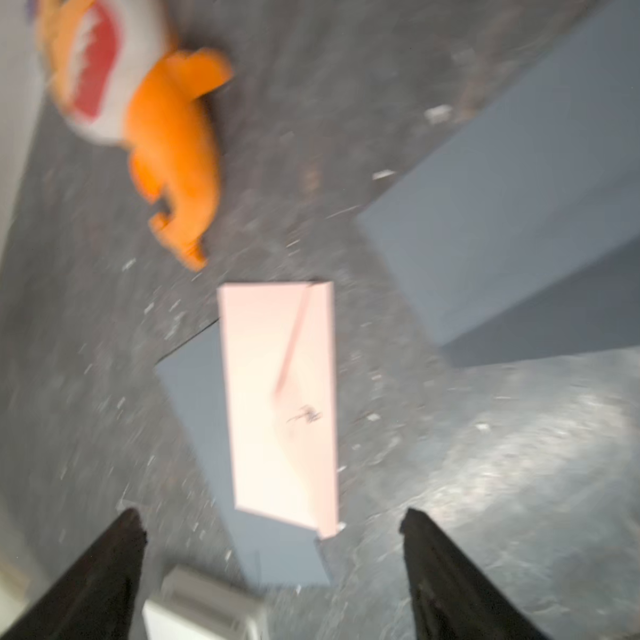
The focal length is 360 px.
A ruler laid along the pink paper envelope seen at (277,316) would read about 8.8 inches.
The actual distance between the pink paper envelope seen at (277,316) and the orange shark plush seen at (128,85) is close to 8.0 inches.
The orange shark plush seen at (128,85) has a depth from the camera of 10.5 inches.
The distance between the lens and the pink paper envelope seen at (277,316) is 12.9 inches.
